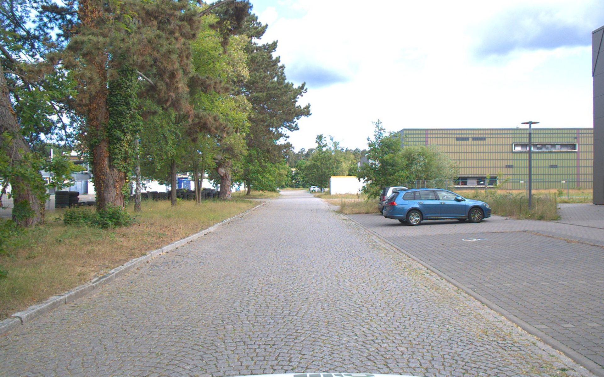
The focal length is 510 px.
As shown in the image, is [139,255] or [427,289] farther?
[139,255]

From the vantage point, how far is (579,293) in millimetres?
7705

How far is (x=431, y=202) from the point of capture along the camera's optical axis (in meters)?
21.2

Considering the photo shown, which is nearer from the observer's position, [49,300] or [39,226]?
[49,300]

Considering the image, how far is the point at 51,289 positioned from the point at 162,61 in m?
5.49

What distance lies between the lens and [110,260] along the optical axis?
1030cm

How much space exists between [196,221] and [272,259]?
9436 millimetres

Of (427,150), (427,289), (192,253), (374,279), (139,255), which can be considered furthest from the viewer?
(427,150)

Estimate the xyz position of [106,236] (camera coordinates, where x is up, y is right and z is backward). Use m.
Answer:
(-1.15, -4.73, -11.97)

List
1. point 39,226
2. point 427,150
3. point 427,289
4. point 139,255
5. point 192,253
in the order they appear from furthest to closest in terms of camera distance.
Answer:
point 427,150 > point 39,226 > point 192,253 > point 139,255 > point 427,289

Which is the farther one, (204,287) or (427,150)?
(427,150)

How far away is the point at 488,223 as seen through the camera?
67.5ft

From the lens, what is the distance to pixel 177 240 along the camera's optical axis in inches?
571

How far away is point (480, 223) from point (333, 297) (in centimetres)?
1513

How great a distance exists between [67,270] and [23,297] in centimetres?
199

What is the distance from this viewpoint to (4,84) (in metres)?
14.5

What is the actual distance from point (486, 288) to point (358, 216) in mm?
20523

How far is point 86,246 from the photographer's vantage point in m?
10.9

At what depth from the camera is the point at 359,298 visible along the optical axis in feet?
23.6

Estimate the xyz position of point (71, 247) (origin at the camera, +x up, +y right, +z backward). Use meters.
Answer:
(-1.26, -4.98, -10.76)

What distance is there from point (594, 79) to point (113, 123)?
27868mm

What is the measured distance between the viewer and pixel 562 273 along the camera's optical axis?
940 cm

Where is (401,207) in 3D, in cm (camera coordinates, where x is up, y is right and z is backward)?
(-89, 396, -2121)
